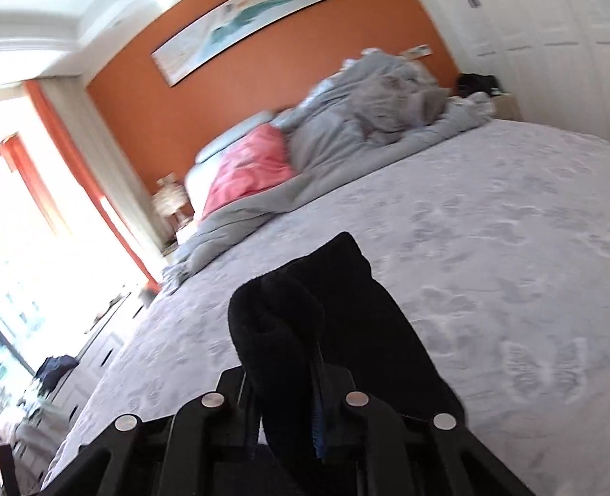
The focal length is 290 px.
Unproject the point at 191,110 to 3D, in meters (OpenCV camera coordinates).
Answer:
(-0.847, -1.072, 1.920)

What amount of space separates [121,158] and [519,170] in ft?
8.68

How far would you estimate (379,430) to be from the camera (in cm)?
6.2

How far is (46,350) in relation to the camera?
145.1cm

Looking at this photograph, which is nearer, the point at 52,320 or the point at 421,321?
the point at 421,321

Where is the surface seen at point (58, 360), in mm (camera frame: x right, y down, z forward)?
(-1420, 623, 1119)

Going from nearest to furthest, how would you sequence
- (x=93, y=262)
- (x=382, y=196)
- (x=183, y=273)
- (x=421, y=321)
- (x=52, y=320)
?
1. (x=421, y=321)
2. (x=382, y=196)
3. (x=183, y=273)
4. (x=52, y=320)
5. (x=93, y=262)

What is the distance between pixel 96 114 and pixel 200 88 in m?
1.05

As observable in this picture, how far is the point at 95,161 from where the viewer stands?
174.8 cm

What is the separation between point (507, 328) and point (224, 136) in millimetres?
1961

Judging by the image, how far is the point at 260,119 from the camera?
1.77 meters

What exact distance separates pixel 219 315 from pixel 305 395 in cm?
64.9

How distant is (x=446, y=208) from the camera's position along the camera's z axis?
0.60 metres

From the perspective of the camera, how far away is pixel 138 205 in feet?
6.86

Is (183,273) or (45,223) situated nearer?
(183,273)

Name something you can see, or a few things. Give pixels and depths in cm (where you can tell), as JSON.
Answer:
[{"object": "pants", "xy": [316, 303]}, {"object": "bed", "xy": [522, 246], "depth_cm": 37.6}]

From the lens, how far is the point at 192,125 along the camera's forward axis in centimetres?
197.3

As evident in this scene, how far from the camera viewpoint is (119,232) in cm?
173.8
